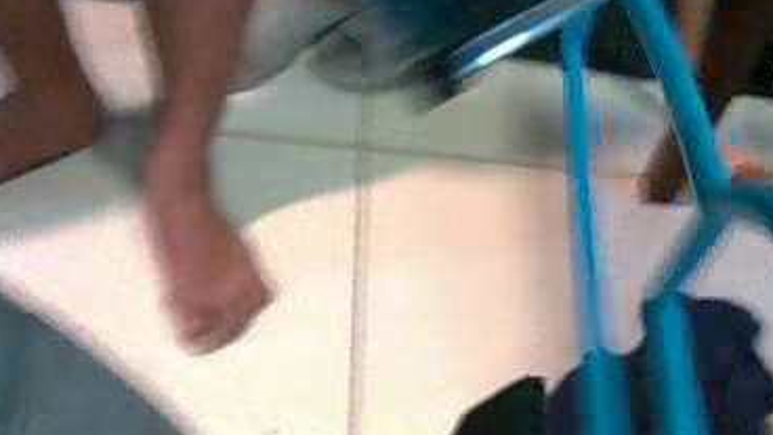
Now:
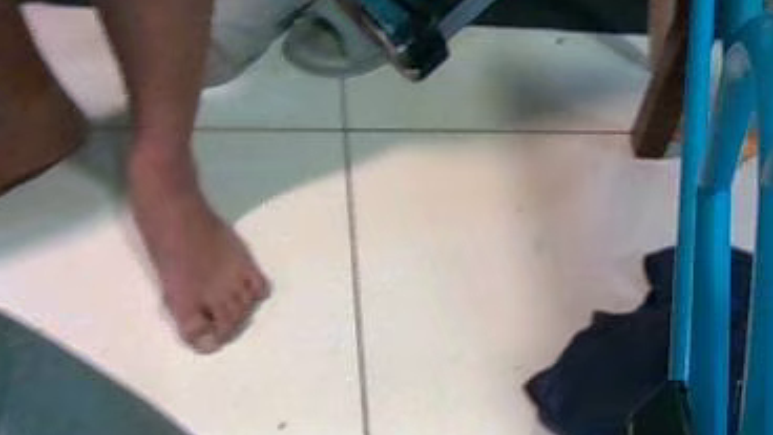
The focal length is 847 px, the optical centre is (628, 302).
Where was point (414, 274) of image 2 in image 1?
[417, 295]
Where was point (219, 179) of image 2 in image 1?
[235, 184]
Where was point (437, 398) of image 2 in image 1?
[427, 421]
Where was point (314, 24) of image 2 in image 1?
[342, 41]
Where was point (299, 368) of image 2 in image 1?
[293, 378]
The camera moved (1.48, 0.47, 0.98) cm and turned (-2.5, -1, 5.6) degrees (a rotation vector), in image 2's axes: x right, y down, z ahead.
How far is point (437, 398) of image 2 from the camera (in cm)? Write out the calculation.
In image 1: (427, 421)
Lens distortion: small
Corrected for the turn = (427, 421) rotated by (2.5, 1, -5.6) degrees = (454, 401)
Shift in x = 454 - 437 = 17 px
Pixels from centre = 454 - 628 = -174 px
Depth = (focal length * move right - pixels from centre * move ahead) / shift = (847 * 1.48 - (-174) * 0.98) / 17 = (1253.56 - (-170.52)) / 17 = 1424.08 / 17 = 83.8 cm
